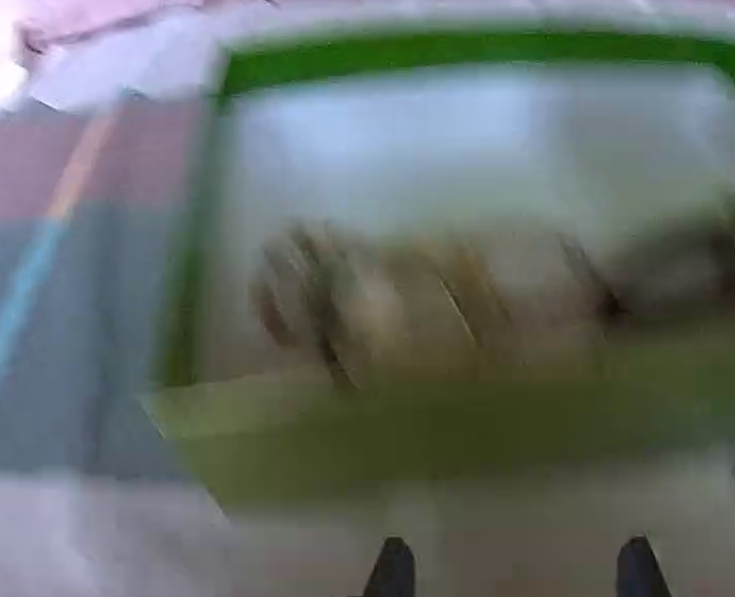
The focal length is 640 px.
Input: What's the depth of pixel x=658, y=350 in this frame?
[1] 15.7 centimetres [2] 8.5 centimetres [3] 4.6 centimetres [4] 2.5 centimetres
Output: [1]
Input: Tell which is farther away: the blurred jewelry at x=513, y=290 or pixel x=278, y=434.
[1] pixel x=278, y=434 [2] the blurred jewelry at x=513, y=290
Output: [2]
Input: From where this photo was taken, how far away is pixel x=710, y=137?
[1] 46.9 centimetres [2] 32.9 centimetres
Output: [2]
